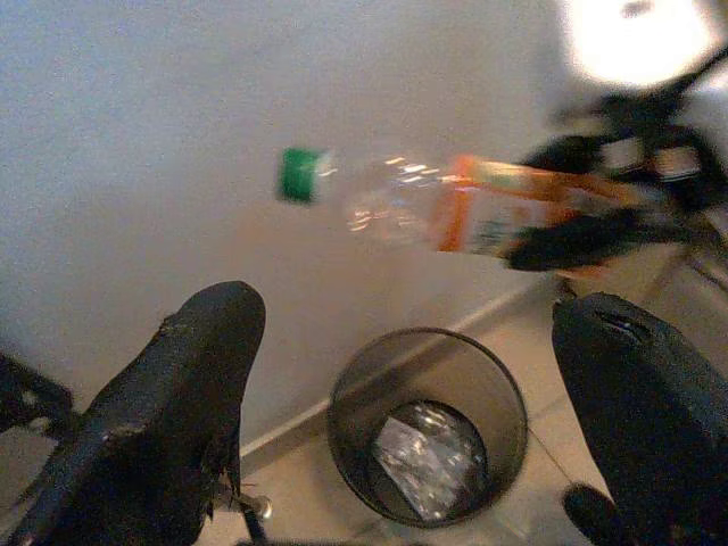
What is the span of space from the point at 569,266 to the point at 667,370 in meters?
0.18

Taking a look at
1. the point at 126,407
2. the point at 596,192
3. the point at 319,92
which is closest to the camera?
the point at 126,407

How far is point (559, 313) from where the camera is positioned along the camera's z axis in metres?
0.10

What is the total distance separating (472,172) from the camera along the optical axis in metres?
0.23

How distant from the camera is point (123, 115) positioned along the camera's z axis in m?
0.30

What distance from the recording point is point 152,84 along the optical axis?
0.962ft

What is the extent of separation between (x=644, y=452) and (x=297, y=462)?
0.84 metres

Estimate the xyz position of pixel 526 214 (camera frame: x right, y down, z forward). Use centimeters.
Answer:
(8.0, -3.1, 23.2)

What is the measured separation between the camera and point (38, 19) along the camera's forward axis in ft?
0.79

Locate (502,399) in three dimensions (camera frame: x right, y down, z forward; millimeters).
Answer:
(203, 186, 699)

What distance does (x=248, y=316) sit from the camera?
0.09m

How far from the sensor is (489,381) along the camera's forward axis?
0.72m

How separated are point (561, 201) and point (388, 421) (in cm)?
65.9

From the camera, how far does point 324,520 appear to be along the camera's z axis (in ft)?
2.56

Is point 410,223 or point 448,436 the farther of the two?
point 448,436

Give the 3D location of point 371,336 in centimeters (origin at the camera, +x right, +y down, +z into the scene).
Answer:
(0.7, 9.2, 71.5)

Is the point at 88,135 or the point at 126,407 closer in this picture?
the point at 126,407

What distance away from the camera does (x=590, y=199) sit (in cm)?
22.7

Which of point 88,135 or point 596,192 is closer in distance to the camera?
point 596,192

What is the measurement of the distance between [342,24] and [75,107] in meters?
0.18

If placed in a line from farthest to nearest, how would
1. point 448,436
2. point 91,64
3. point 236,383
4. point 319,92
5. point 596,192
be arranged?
point 448,436
point 319,92
point 91,64
point 596,192
point 236,383

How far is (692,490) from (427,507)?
774mm

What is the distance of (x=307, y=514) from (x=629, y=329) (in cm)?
82.6
